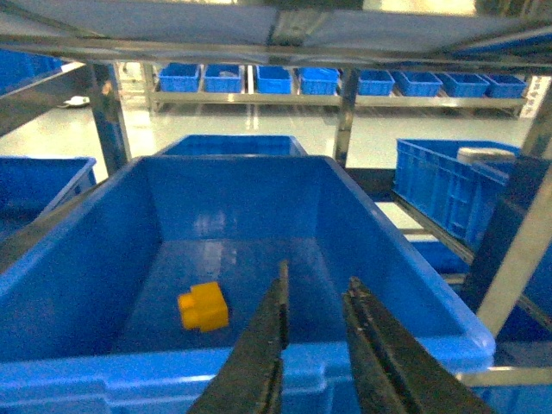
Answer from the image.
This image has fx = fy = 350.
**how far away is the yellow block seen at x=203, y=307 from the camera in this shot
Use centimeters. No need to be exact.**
approx. 46cm

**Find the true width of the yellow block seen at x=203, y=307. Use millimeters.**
approx. 61mm

